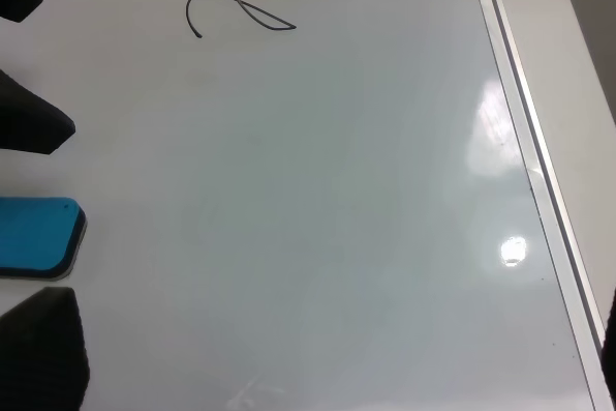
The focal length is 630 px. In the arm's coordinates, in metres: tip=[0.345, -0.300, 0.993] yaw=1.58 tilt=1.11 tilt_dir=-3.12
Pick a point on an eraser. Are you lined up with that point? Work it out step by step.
Eraser: at (36, 236)
Where the gripper would land, going straight down: below the image
Offset right in the image: about -0.193 m
Offset up in the image: about 0.193 m
Image right, in the arm's axes = (cos(yaw), sin(yaw)) = (cos(1.58), sin(1.58)) = (-0.009, 1.000)
Image up, in the arm's axes = (-sin(yaw), cos(yaw)) = (-1.000, -0.009)
Move = offset right * image right + offset up * image up = -0.193 * (-0.009, 1.000) + 0.193 * (-1.000, -0.009) = (-0.191, -0.195) m
Goal = tip + move = (0.345, -0.300) + (-0.191, -0.195) = (0.154, -0.495) m
Length of the move = sqrt((-0.191)^2 + (-0.195)^2) = 0.273 m
Lined up (within 0.02 m)? 0.273 >= 0.02, so no
